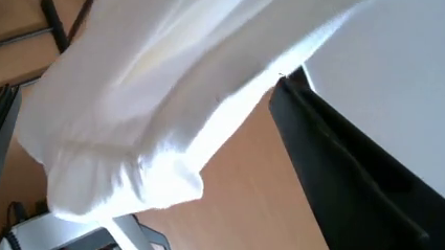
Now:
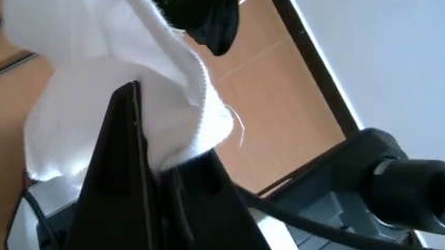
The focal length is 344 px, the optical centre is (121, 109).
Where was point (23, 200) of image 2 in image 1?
[4, 240]
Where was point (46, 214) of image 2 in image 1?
out of view
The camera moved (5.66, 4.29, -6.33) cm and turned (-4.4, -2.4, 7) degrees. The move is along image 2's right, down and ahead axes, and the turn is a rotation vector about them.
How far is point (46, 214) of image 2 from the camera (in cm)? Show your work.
In image 1: out of view, so can't triangulate
Depth by eye ~ 99.2 cm
